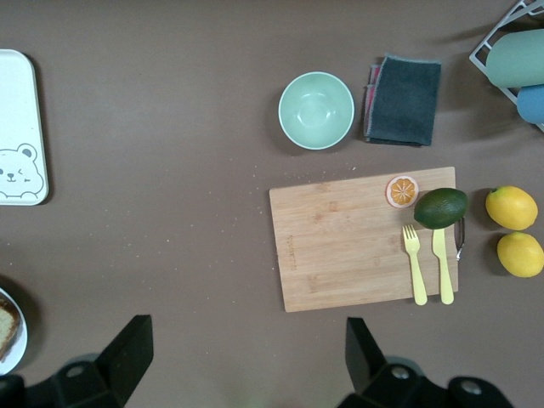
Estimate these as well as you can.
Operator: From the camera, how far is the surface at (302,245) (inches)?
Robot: 23.5
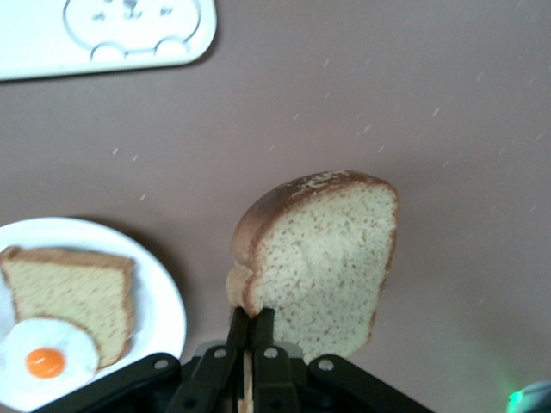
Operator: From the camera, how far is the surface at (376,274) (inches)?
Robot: 7.7
